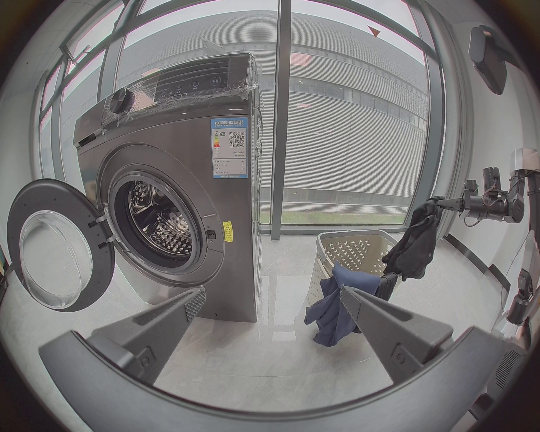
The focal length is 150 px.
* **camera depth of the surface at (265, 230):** 1.148 m
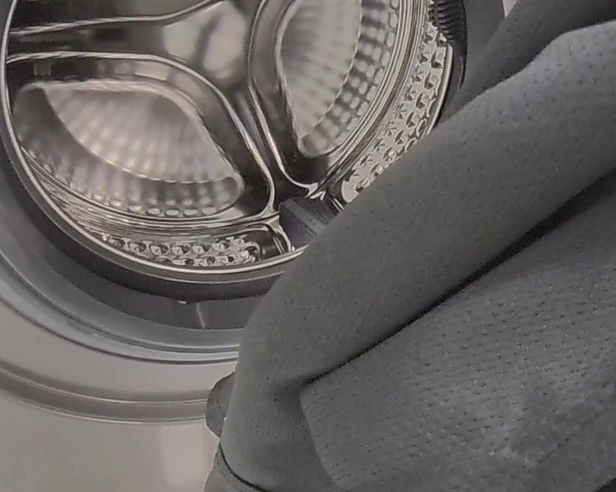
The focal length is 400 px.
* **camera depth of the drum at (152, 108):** 0.455 m
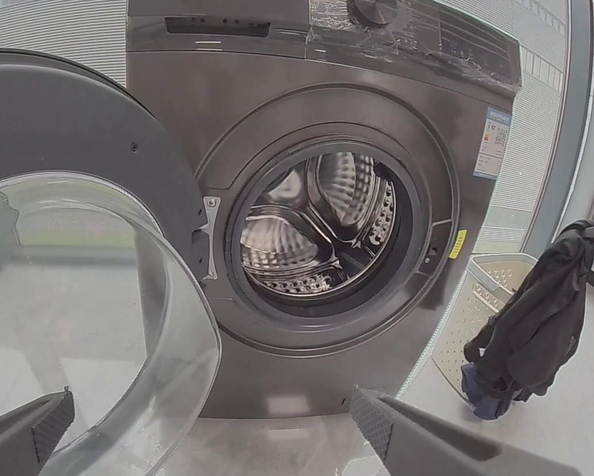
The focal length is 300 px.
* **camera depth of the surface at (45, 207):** 0.148 m
